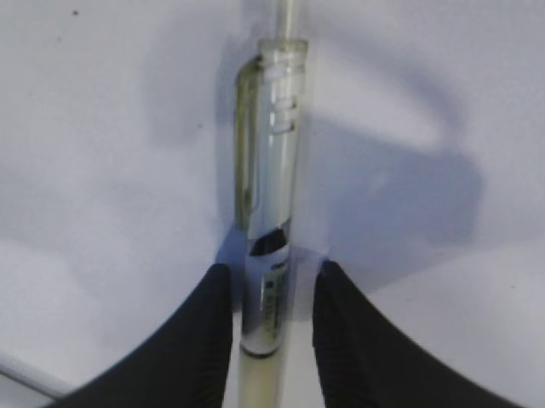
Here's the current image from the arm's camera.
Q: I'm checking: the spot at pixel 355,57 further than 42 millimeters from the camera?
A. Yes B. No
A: A. Yes
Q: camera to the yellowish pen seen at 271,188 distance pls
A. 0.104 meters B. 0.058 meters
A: A. 0.104 meters
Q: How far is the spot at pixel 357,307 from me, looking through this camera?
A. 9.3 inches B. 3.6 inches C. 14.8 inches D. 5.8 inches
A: B. 3.6 inches
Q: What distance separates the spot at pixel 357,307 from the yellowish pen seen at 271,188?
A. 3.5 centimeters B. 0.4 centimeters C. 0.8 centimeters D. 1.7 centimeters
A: A. 3.5 centimeters
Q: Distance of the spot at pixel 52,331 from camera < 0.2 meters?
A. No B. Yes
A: B. Yes
